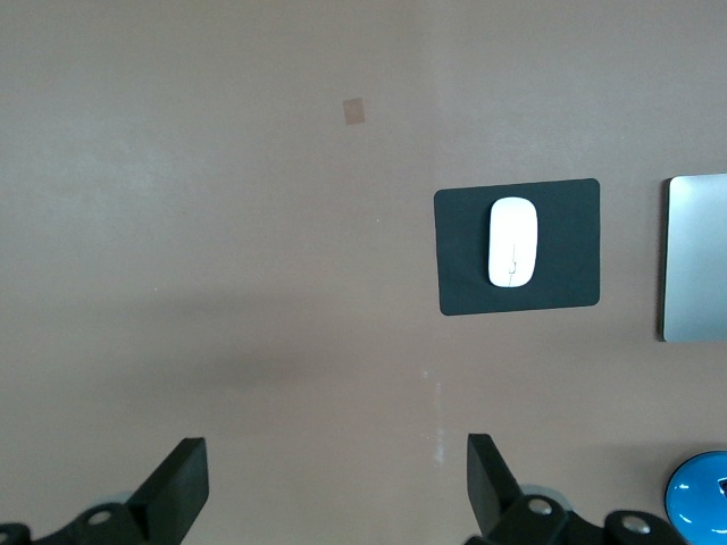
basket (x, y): Not in frame.
